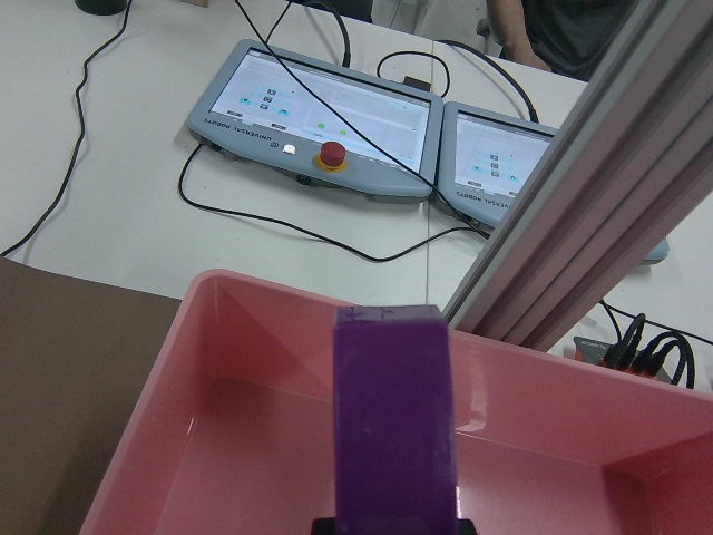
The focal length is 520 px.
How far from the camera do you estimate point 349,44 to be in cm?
81.0

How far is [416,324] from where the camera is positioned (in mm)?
139

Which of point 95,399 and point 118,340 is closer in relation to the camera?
point 95,399

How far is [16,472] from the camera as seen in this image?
27.9 centimetres

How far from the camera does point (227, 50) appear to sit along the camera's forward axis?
2.463 feet

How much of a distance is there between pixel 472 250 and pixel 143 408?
46.4 cm

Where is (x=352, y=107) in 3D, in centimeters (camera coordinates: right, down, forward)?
(-0.6, -21.5, 68.4)

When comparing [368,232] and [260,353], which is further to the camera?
[368,232]

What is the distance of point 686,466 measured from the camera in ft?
1.058

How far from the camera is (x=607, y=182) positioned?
0.708 ft

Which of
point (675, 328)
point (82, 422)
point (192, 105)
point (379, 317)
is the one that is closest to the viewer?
point (379, 317)

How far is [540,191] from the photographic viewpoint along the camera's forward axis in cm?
23.1

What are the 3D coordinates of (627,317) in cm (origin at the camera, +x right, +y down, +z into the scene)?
(31.5, 5.4, 60.3)

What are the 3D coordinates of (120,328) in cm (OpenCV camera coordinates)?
(-15.6, 3.8, 34.3)

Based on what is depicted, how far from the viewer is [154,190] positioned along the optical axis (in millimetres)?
564

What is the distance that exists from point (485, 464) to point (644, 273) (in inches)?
17.51

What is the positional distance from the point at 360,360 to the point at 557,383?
192 mm

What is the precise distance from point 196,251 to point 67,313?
0.194m

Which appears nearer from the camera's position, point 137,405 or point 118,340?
point 137,405

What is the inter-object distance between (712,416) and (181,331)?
0.965 ft

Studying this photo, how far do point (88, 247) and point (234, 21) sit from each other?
0.475 metres

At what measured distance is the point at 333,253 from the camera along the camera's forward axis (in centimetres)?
56.5

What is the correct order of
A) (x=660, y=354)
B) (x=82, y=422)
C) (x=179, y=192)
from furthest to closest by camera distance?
(x=179, y=192)
(x=660, y=354)
(x=82, y=422)
